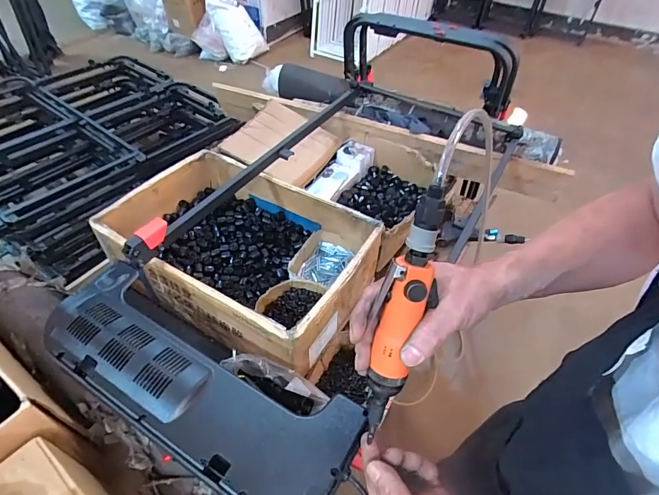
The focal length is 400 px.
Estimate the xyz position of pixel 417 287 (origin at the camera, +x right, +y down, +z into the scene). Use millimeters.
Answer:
(78, 35, 352)

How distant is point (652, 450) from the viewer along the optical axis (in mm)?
262

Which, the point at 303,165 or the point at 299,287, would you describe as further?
the point at 303,165

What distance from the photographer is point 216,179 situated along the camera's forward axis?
1.075 m

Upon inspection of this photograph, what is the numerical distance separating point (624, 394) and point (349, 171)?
0.912m

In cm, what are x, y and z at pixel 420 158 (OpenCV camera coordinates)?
(25.2, -24.6, 110.6)

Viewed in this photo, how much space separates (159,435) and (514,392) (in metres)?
1.437

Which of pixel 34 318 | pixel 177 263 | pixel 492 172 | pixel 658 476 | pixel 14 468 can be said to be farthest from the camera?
pixel 492 172

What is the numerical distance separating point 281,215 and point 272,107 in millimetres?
422

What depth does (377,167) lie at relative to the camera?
46.51 inches

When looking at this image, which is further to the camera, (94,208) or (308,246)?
(94,208)

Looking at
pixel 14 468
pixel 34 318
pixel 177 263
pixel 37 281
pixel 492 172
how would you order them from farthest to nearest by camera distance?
pixel 492 172, pixel 177 263, pixel 37 281, pixel 34 318, pixel 14 468

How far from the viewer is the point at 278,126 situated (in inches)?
47.48

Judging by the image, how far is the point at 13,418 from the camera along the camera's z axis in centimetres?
45.5

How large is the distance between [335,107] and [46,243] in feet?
3.668

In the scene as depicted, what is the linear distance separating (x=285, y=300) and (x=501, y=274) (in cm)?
53.2

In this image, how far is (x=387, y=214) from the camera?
3.586 feet

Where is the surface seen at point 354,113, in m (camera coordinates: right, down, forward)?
(0.077, -0.416, 1.242)

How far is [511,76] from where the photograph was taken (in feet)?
3.579

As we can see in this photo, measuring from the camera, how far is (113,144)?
1.633 metres

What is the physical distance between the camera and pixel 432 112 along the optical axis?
1.150 meters

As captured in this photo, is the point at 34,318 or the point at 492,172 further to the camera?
the point at 492,172

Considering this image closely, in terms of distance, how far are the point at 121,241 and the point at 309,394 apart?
0.467 meters
